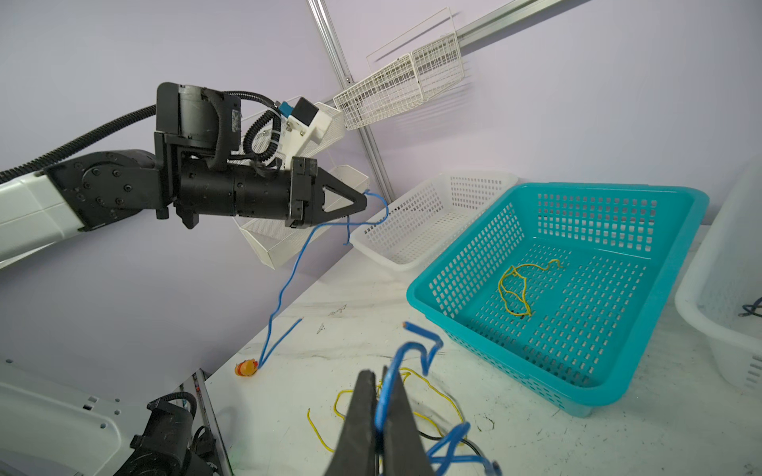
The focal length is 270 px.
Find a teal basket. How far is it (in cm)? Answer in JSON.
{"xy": [617, 233], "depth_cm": 43.5}
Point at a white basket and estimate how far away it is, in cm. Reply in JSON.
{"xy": [432, 214], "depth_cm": 77.4}
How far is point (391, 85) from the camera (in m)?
0.708
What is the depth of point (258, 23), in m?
0.665
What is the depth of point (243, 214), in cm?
29.6
